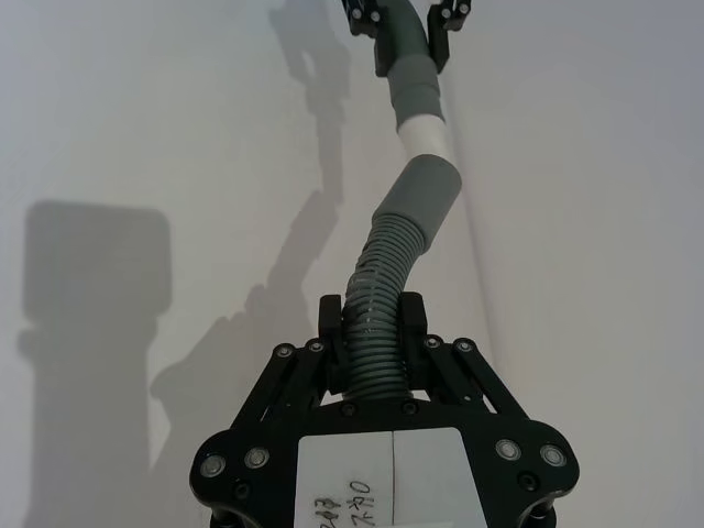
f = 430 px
From the viewpoint of this photo, the spot at pixel (504, 472) is 99 millimeters away.
From the viewpoint of this photo, the spot at pixel (670, 410) is 419 millimeters away.
From the viewpoint of this photo, the spot at pixel (628, 308) is 448 millimeters away.
